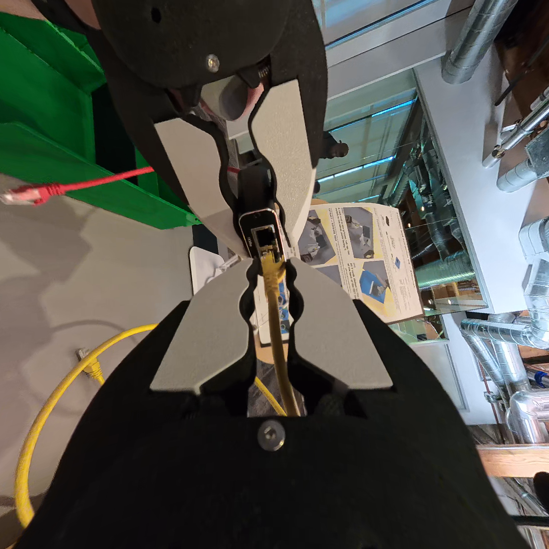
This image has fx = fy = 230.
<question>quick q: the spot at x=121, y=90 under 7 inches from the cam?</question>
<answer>yes</answer>
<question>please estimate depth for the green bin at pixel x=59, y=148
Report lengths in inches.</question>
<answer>The depth is 8.3 inches.</answer>
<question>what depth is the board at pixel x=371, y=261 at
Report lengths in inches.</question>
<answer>Close to 20.6 inches.</answer>
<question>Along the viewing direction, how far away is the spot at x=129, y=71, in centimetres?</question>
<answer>9.6 centimetres or so.</answer>
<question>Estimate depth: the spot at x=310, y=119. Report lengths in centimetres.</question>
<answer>It's roughly 11.3 centimetres from the lens.</answer>
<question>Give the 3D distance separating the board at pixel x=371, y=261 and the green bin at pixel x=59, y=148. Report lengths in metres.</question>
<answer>roughly 0.530 metres</answer>
